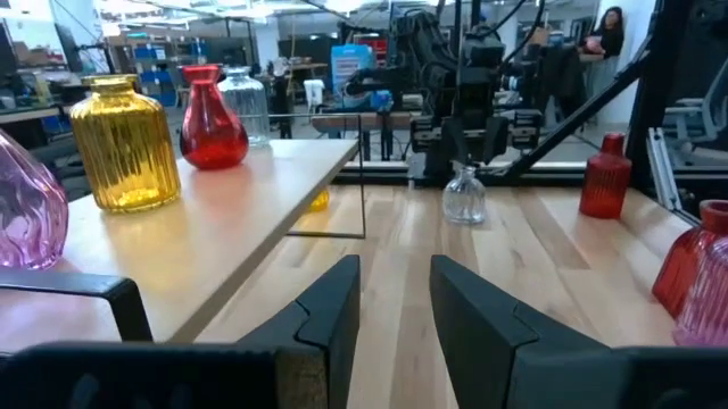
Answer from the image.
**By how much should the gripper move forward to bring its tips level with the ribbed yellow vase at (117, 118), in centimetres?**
15.5

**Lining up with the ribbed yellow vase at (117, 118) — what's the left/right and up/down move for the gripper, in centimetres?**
left: 17.9; up: 2.7

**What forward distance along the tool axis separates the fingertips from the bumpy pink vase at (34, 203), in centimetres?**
7.8

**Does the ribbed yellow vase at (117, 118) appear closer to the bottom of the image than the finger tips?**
no

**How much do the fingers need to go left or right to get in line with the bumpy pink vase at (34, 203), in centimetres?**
left: 18.0

